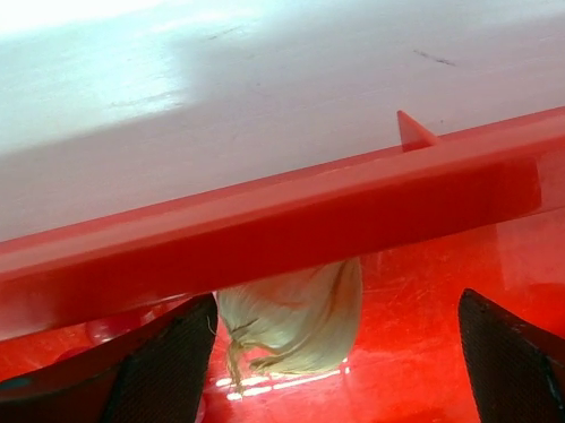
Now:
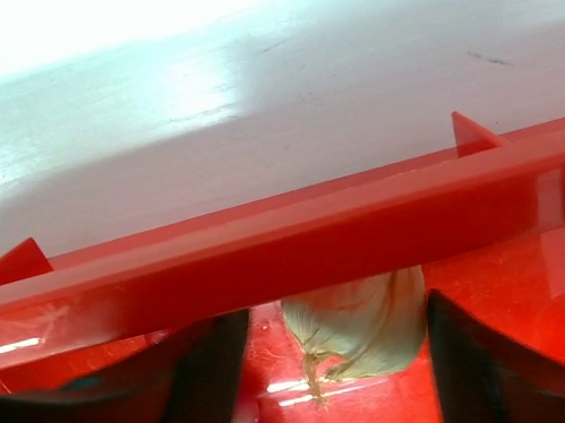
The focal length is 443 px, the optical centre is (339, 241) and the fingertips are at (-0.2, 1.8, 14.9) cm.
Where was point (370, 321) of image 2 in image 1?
[313, 315]
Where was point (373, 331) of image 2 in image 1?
[315, 325]
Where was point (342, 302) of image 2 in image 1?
[287, 298]
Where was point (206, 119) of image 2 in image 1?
[151, 105]
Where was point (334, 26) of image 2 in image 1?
[284, 17]
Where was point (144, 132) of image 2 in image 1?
[85, 116]
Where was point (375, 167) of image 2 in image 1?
[320, 163]
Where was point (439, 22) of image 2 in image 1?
[388, 19]
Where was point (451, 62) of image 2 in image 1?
[398, 60]
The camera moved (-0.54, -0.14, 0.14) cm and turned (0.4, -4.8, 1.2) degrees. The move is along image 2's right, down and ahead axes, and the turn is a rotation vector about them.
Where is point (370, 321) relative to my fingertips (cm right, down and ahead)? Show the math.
Match in image 1: (313, 315)
Lens distortion: small
With the camera's turn undone = (313, 315) rotated by (-0.4, 4.8, -1.2) degrees = (352, 318)
Disparity in x = 352 - 370 = -18 px
Pixels from centre = 352 - 339 = 13 px
Depth = (focal length · move right - pixels from centre · move ahead) / disparity = (443 · (-0.54) - 13 · 0.14) / (-18) = (-239.22 - 1.82) / (-18) = -241.04 / (-18) = 13.4 cm
Right of the camera = (x - centre x) · depth / focal length = (370 - 339) · 13.4 / 443 = 0.9 cm
Down from the camera = (y - centre y) · depth / focal length = (321 - 241) · 13.4 / 443 = 2.4 cm
From the fingertips = (right, down, depth) - fingertips = (0.9, 2.4, 13.4) - (-0.2, 1.8, 14.9) = (1.1, 0.6, -1.5) cm
Between the fingers? yes
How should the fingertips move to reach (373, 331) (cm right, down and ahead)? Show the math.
Match in image 1: (315, 325)
Lens distortion: small
With the camera's turn undone = (315, 325) rotated by (-0.4, 4.8, -1.2) degrees = (354, 328)
Disparity in x = 354 - 373 = -19 px
Pixels from centre = 354 - 339 = 15 px
Depth = (focal length · move right - pixels from centre · move ahead) / disparity = (443 · (-0.54) - 15 · 0.14) / (-19) = (-239.22 - 2.1) / (-19) = -241.32 / (-19) = 12.7 cm
Right of the camera = (x - centre x) · depth / focal length = (373 - 339) · 12.7 / 443 = 1.0 cm
Down from the camera = (y - centre y) · depth / focal length = (331 - 241) · 12.7 / 443 = 2.6 cm
From the fingertips = (right, down, depth) - fingertips = (1.0, 2.6, 12.7) - (-0.2, 1.8, 14.9) = (1.2, 0.8, -2.2) cm
Between the fingers? maybe
